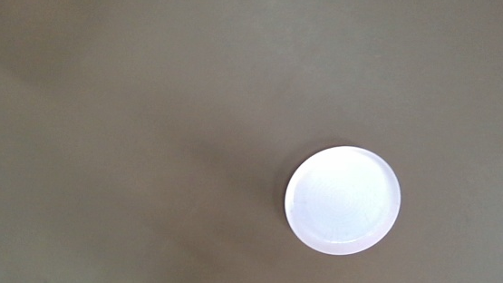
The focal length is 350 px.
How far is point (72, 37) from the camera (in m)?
0.535
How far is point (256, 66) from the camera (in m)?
0.533
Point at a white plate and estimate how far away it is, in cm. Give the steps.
Position in the image: (343, 194)
Opposite edges: (285, 200), (400, 200)
Apparent size = 400 − 285 = 115 px
Real size ≈ 18.5 cm
Depth = focal length × real size ÷ apparent size = 350 × 18.5 ÷ 115 = 56.3 cm
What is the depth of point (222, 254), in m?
0.629
